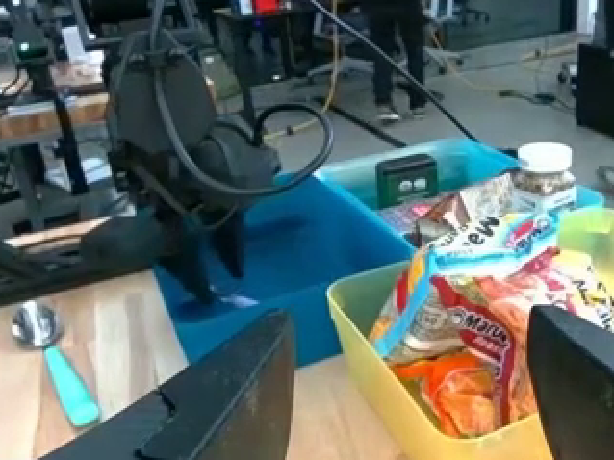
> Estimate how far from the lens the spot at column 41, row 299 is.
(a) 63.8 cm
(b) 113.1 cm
a
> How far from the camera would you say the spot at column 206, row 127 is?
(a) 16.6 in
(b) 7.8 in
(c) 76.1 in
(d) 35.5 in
a
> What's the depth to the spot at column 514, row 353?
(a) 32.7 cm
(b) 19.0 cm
a
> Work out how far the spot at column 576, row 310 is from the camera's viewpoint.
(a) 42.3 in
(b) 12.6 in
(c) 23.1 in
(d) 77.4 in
b
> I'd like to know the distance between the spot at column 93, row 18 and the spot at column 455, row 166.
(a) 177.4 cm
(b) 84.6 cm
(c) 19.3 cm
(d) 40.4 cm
d
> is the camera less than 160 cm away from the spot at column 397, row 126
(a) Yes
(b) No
b
